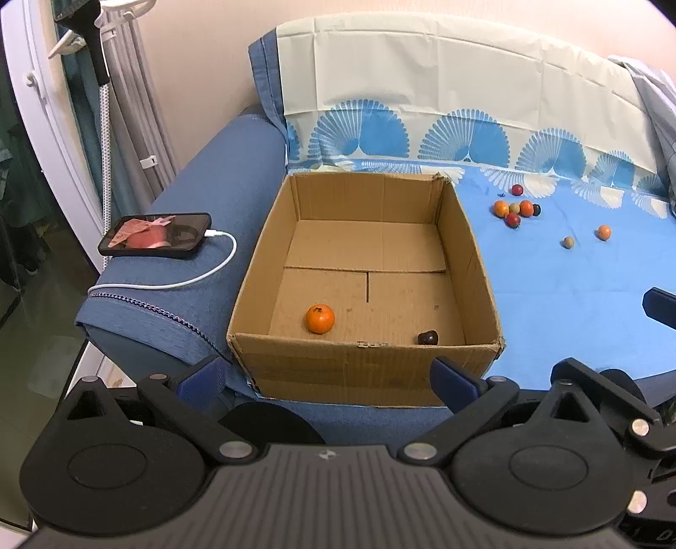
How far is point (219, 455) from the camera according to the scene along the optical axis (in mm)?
56

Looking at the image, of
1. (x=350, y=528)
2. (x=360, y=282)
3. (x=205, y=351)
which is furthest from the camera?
(x=360, y=282)

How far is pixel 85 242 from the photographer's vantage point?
0.887m

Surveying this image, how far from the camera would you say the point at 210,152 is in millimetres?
584

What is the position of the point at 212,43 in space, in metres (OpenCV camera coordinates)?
(-0.371, -0.753, 0.723)

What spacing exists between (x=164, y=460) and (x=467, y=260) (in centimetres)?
42.1

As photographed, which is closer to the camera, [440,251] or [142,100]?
[440,251]

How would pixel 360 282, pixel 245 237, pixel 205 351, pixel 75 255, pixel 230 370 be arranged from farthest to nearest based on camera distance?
pixel 75 255 → pixel 360 282 → pixel 245 237 → pixel 230 370 → pixel 205 351

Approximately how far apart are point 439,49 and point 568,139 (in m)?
0.476

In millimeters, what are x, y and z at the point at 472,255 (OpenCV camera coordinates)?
(188, -36, 382)

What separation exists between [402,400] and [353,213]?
0.356 meters

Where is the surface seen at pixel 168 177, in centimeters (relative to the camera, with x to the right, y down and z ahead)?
(-57.8, -37.5, 97.2)

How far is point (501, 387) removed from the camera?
0.090m

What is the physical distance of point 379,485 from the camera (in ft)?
0.157

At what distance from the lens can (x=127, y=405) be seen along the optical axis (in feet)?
0.261

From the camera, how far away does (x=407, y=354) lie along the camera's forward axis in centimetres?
29.0

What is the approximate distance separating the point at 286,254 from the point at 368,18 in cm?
64.2

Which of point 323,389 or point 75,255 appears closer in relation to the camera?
point 323,389

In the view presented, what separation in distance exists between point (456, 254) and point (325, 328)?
0.230 m

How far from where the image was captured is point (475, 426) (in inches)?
2.61

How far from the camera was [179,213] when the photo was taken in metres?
0.421

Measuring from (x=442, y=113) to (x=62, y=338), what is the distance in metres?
1.478

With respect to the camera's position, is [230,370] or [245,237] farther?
[245,237]
